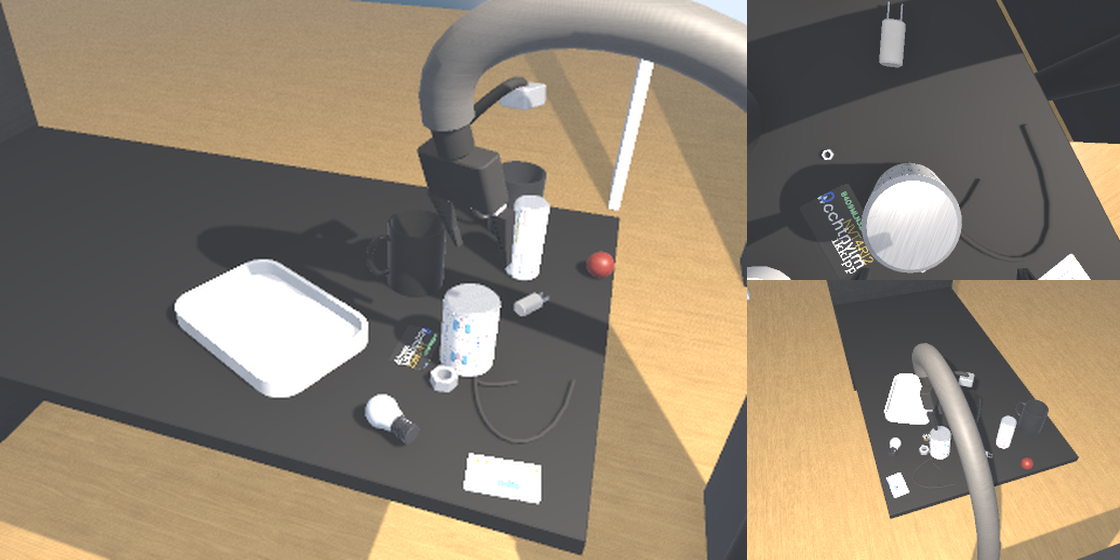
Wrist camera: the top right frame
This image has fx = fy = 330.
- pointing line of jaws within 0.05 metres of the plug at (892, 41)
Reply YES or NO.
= NO
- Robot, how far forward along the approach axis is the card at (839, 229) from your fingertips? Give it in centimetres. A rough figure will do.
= 16
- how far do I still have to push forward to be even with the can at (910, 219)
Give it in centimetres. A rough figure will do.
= 7
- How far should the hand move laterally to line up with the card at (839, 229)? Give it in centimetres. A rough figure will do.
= left 11
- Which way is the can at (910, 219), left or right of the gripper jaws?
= left
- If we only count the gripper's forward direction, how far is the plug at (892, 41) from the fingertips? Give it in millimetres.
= 196
